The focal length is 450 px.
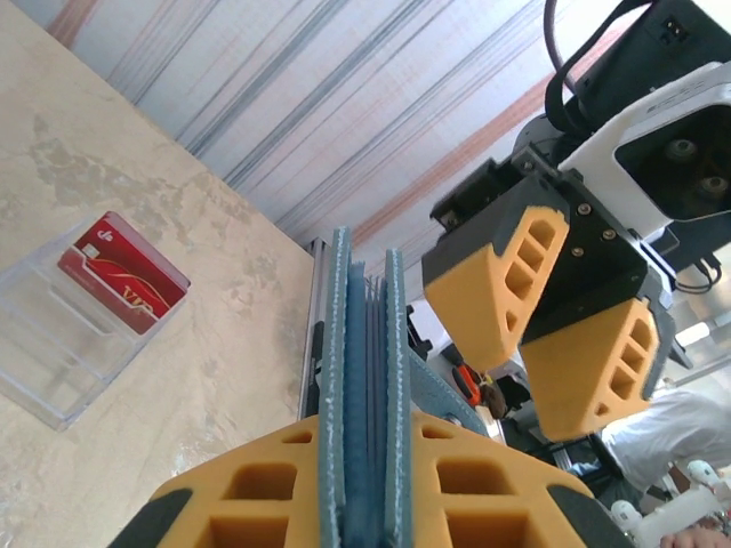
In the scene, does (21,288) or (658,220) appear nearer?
(658,220)

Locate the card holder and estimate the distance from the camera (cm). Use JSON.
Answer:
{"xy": [363, 377], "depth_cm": 7.0}

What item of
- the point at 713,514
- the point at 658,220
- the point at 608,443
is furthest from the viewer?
the point at 608,443

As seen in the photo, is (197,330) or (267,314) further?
(267,314)

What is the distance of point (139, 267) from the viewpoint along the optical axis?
0.356m

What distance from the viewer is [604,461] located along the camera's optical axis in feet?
7.913

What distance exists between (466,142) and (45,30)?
62.3 cm

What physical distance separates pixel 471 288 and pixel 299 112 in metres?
0.601

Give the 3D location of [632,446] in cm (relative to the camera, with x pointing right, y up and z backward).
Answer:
(132.2, -85.7, -214.6)

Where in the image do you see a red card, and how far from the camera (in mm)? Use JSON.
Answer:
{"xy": [125, 275], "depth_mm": 356}

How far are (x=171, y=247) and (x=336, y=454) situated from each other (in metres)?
0.500

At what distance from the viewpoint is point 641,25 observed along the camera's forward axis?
0.202 metres

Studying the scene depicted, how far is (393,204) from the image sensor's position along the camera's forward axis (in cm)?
78.1

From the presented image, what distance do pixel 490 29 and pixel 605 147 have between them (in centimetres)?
53.9

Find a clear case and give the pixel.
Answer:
(56, 343)

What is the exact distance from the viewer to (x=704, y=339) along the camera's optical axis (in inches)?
120.81

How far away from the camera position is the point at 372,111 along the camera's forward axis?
0.683 metres

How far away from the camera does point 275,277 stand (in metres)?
0.638

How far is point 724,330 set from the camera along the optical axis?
3.029 m

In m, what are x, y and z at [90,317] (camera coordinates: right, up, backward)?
(-0.226, -0.039, -0.370)
